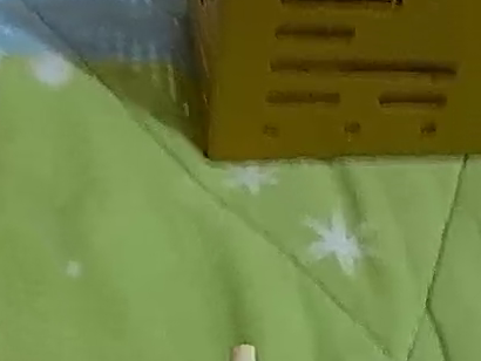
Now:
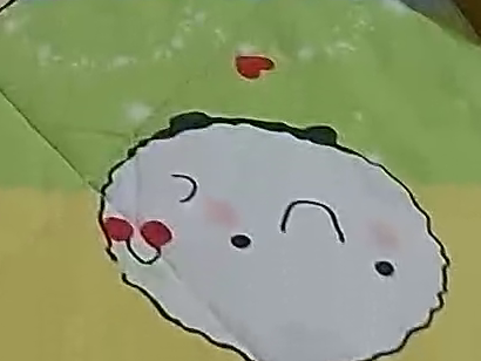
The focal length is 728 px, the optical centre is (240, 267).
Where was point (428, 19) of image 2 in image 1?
[102, 85]
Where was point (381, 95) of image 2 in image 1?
out of view
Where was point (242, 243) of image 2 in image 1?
out of view
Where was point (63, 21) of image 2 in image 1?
out of view
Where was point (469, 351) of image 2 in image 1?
out of view
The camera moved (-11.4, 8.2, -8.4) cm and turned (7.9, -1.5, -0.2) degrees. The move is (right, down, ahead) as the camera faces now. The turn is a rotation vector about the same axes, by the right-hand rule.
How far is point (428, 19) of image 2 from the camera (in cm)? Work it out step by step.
Match in image 1: (102, 85)
Lens distortion: too large to triangulate
Depth by eye ≈ 29.0 cm
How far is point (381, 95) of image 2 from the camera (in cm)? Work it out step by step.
Match in image 1: out of view, so can't triangulate
Depth by eye ≈ 24.8 cm
